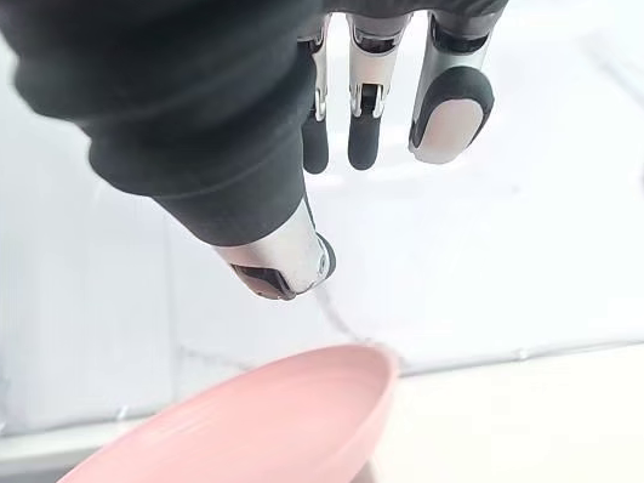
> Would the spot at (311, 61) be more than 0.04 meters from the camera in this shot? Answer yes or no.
Yes.
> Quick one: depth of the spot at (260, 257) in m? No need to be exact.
0.08
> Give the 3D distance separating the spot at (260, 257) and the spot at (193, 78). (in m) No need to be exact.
0.05
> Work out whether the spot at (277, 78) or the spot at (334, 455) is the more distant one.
spot at (334, 455)
